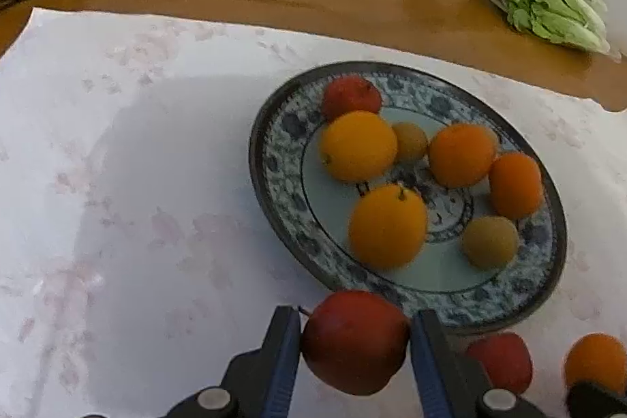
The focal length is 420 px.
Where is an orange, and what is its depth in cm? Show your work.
Pixel: (389, 221)
Edge pixels: (371, 268), (404, 187)
Size in the image = sqrt((404 - 371)**2 + (268 - 187)**2) = 87 px
True size ~ 3.5 cm
Depth = focal length * true size / size in the image = 420 * 3.5 / 87 = 16.9 cm
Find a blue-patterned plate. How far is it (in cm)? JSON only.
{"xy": [306, 206], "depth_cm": 18.9}
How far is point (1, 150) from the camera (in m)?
0.163
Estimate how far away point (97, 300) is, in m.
0.141
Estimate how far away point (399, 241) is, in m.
0.163
